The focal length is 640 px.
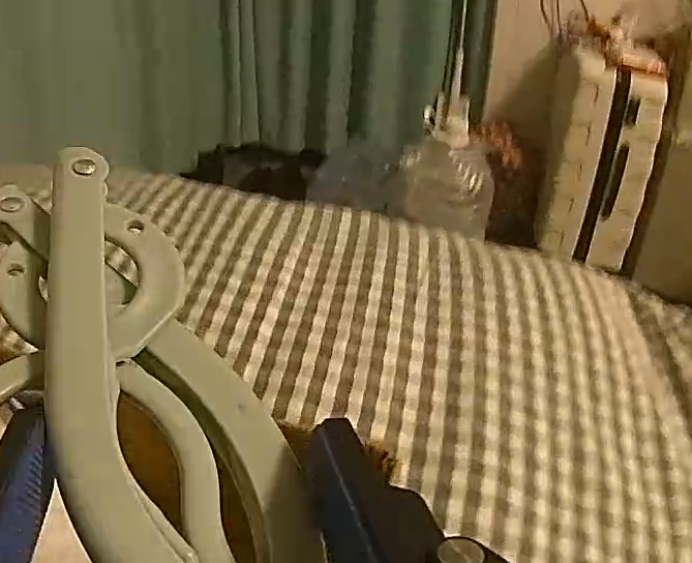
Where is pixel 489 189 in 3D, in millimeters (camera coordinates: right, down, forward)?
(373, -226, 1595)

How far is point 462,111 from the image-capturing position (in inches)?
81.17

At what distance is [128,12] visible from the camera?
4.765ft

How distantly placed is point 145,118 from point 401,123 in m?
0.918

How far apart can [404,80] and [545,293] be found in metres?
1.726

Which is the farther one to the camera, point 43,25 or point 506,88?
point 506,88

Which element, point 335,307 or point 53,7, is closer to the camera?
point 335,307

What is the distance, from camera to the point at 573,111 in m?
1.566

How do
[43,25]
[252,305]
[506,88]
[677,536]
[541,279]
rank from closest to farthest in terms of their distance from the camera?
1. [677,536]
2. [252,305]
3. [541,279]
4. [43,25]
5. [506,88]

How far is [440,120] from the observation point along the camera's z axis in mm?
1576

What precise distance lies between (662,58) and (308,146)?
1.281 metres

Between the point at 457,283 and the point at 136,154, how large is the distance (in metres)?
1.350

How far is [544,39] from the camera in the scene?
1.885m

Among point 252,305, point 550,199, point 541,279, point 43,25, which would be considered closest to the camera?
point 252,305

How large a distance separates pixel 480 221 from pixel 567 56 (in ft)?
1.817

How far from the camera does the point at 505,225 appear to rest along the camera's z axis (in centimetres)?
188.9

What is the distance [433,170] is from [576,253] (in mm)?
558

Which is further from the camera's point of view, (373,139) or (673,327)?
(373,139)

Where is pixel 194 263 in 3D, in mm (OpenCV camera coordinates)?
(-125, -15, 519)

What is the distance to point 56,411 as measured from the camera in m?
0.101

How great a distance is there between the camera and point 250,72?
2.151m

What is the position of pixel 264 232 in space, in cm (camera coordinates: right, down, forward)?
(-7.3, -4.4, 56.6)

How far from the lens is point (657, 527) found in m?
0.358
